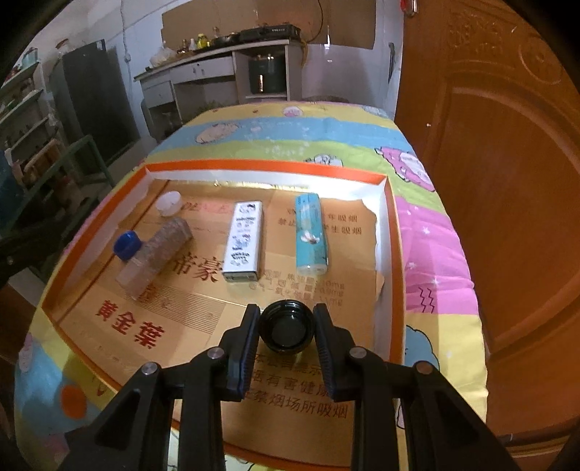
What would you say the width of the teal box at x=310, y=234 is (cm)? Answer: Close to 2.3 centimeters.
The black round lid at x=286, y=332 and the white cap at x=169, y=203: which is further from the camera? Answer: The white cap, by depth.
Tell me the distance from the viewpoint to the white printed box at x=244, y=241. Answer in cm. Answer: Roughly 16.8 centimeters from the viewpoint.
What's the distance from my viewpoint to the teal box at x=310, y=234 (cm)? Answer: It's about 17.0 centimeters away.
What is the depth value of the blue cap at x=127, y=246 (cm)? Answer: The depth is 17.4 centimeters.
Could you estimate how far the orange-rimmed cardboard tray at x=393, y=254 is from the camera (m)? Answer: Maybe 0.144 meters.
